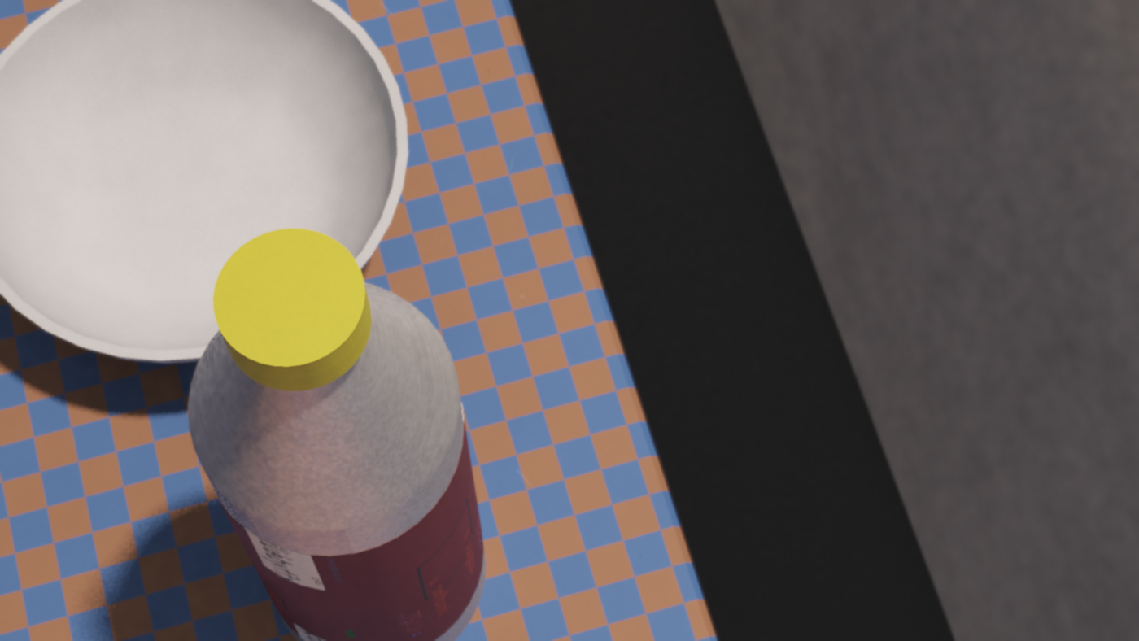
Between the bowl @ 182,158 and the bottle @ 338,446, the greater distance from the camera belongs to the bowl.
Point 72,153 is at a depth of 60 cm.
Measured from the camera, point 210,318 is 58 cm away.
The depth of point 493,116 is 62 cm.
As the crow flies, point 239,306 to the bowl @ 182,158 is 23 cm.
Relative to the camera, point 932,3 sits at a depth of 91 cm.
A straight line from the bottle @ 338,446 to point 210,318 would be 18 cm long.
